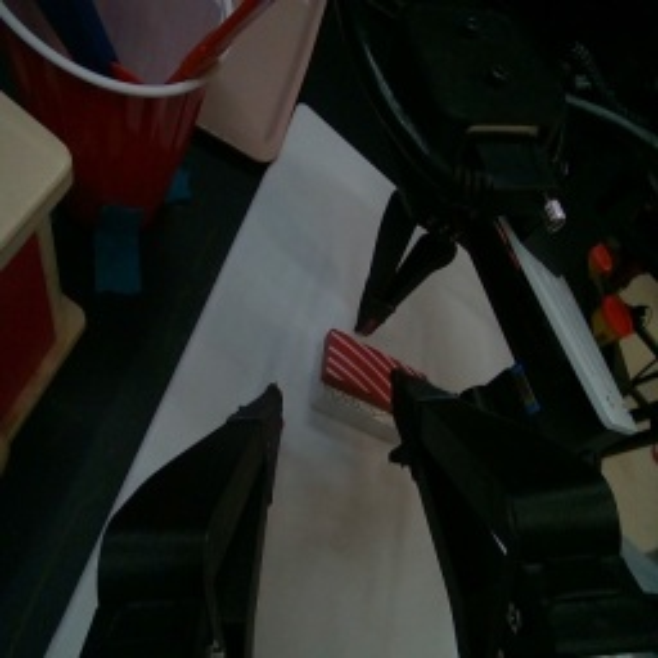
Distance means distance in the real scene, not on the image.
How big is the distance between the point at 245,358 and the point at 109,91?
13.4 centimetres

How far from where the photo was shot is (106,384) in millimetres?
216

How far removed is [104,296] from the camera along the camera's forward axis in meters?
0.228

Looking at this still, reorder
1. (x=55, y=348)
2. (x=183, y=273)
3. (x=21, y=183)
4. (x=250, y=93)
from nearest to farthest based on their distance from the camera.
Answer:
(x=21, y=183)
(x=55, y=348)
(x=183, y=273)
(x=250, y=93)

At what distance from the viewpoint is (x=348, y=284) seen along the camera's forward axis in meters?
0.307

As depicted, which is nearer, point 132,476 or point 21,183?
point 21,183

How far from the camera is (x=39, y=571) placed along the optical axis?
182mm

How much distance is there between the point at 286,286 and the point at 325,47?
0.203 meters

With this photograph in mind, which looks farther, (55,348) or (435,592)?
(435,592)

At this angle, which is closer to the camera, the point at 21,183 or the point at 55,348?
the point at 21,183

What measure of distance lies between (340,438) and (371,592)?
73 mm

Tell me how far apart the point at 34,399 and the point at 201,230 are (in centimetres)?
12.0

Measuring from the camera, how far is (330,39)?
1.260 ft

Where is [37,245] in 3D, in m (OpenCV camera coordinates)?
(-0.105, -0.023, 0.143)

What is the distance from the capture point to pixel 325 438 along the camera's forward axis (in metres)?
0.262

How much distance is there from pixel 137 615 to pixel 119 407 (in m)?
0.167

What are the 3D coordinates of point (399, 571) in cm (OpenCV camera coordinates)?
(4.5, 11.6, 25.9)

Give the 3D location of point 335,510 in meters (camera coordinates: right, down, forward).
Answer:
(0.003, 0.084, 0.252)

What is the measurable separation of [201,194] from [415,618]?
0.252 metres

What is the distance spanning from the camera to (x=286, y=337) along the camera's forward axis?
270 mm

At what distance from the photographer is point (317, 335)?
0.923 feet

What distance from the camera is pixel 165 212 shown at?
0.847ft

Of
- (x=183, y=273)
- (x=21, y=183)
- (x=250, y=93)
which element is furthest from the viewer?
(x=250, y=93)
